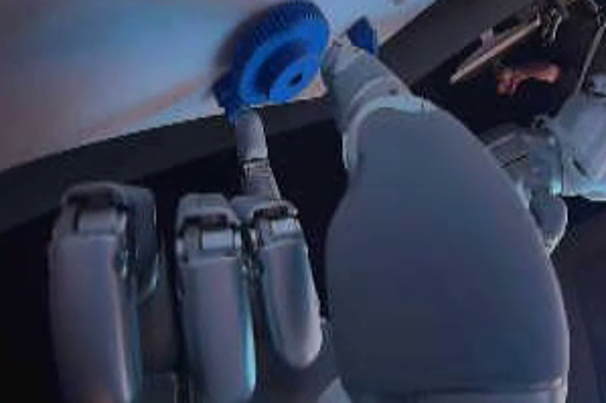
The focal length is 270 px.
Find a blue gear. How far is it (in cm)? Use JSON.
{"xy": [278, 55], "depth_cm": 13.5}
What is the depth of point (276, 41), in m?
0.129
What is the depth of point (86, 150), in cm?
12.9
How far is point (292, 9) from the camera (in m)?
0.128
